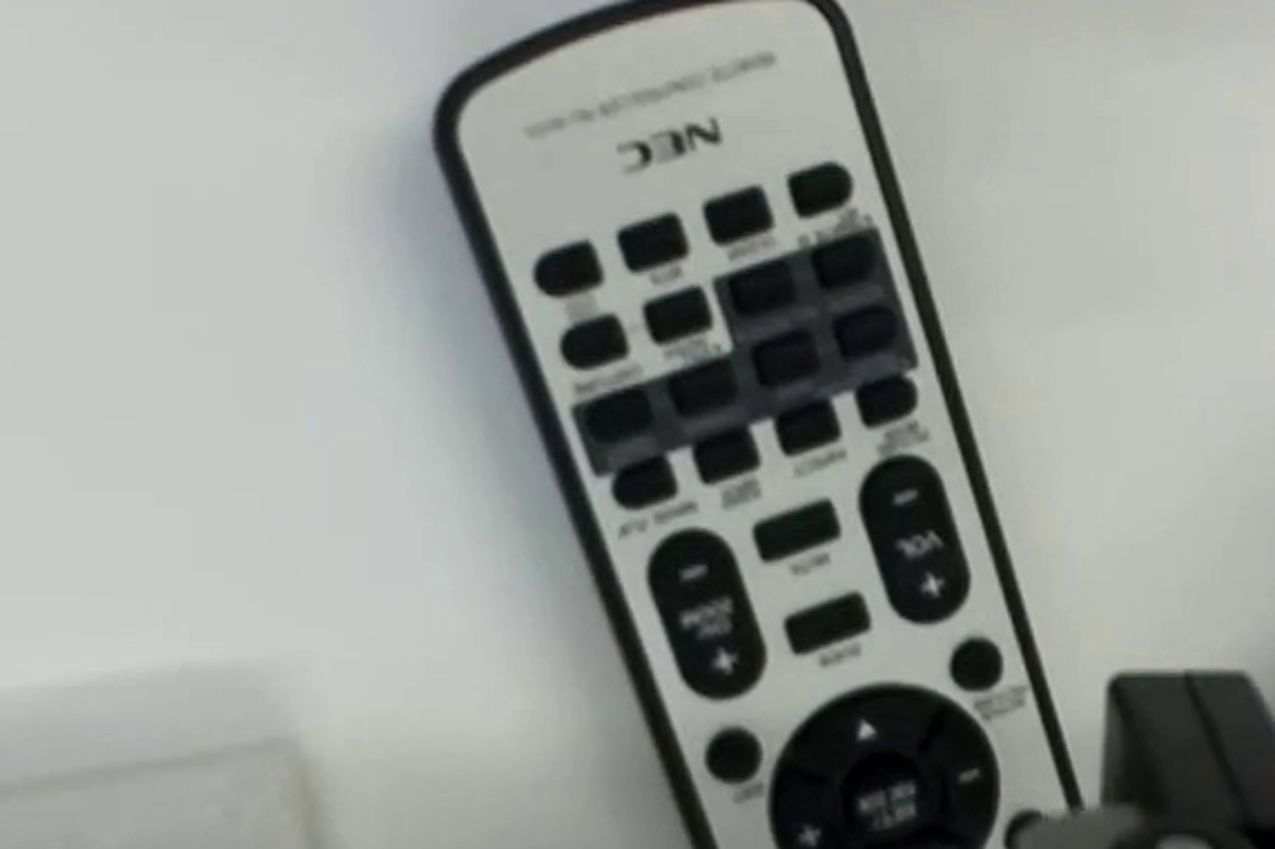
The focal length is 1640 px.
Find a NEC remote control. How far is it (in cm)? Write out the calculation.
Position in the image: (663, 154)
Endpoints: (569, 504), (955, 385)
Span in the image = √((955 - 569)² + (504 - 385)²) = 404 px
True span ≈ 5.1 cm
Distance = focal length × true span / span in the image = 1640 × 5.1 / 404 = 20.7 cm
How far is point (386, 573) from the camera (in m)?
0.214
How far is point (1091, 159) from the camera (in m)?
0.225
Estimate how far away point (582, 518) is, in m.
0.204
